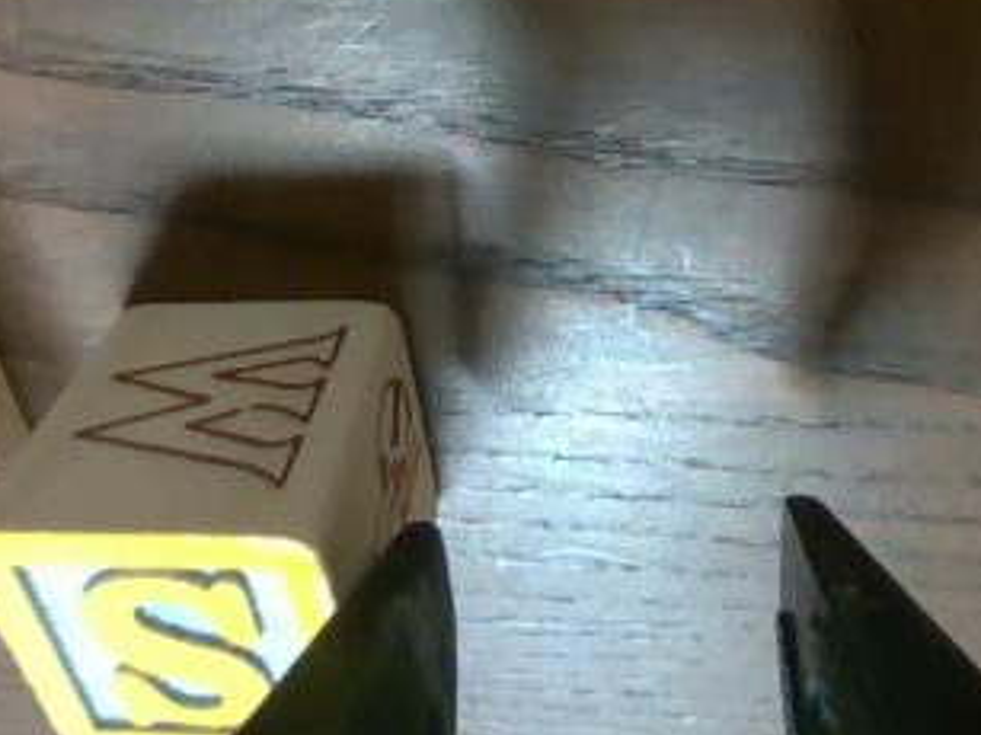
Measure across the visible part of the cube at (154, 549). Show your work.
Physical span ≈ 4.5 cm
Edge pixels: (31, 683), (375, 309)
Span in the image = √((375 - 31)² + (683 - 309)²) = 508 px
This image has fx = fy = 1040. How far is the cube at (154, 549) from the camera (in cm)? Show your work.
Depth = focal length × physical span / span in the image = 1040 × 4.5 / 508 = 9.2 cm
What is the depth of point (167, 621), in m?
0.087
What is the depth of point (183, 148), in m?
0.096
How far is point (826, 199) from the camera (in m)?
0.094
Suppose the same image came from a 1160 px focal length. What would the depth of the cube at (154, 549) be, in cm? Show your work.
Depth = focal length × physical span / span in the image = 1160 × 4.5 / 508 = 10.3 cm
